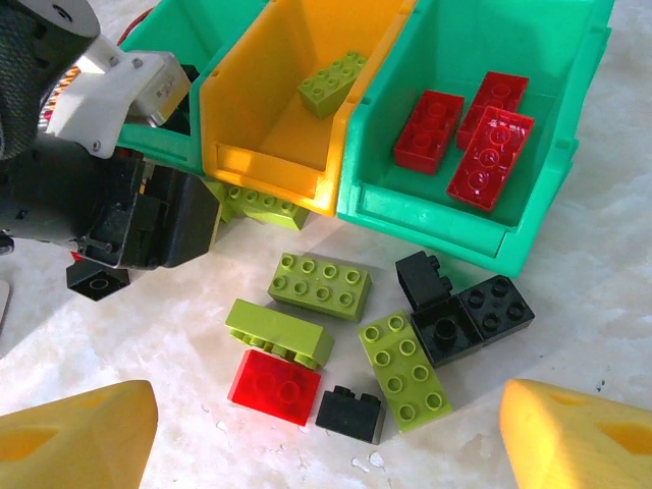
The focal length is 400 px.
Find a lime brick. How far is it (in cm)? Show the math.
Position in the image: (332, 82)
Edge pixels: (308, 107), (361, 54)
Apparent size = √((361 - 308)² + (107 - 54)²) = 75 px
True size ≈ 6.8 cm
Depth = focal length × true size / apparent size = 400 × 6.8 / 75 = 36.3 cm
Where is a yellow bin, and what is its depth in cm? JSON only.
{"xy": [270, 163], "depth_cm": 28.9}
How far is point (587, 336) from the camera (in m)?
0.233
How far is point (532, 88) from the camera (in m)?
0.311
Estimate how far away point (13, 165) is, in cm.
17.1
